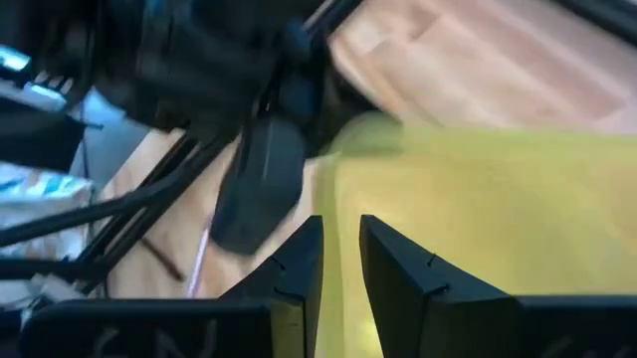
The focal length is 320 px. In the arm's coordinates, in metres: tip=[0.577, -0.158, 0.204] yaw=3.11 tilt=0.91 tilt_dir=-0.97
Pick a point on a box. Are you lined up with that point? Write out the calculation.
Box: at (478, 229)
Where the gripper would land, going straight down: (481, 268)
Offset right in the image ~ 0.003 m
Offset up in the image ~ 0.033 m
Image right, in the arm's axes = (cos(yaw), sin(yaw)) = (cos(3.11), sin(3.11)) = (-1.000, 0.032)
Image up, in the arm's axes = (-sin(yaw), cos(yaw)) = (-0.032, -1.000)
Move = offset right * image right + offset up * image up = 0.003 * (-1.000, 0.032) + 0.033 * (-0.032, -1.000) = (-0.004, -0.033) m
Goal = tip + move = (0.577, -0.158) + (-0.004, -0.033) = (0.573, -0.191) m
Length of the move = sqrt((-0.004)**2 + (-0.033)**2) = 0.033 m
Lined up (within 0.02 m)? 0.033 >= 0.02, so no
